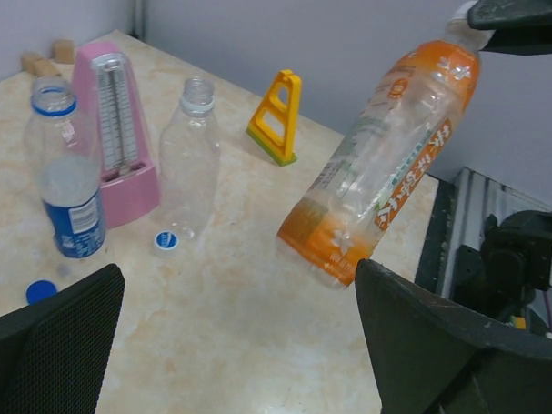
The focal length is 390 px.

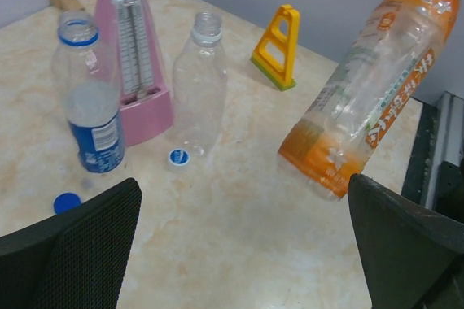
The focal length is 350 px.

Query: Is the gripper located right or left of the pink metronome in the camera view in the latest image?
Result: right
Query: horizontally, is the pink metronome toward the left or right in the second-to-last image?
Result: left
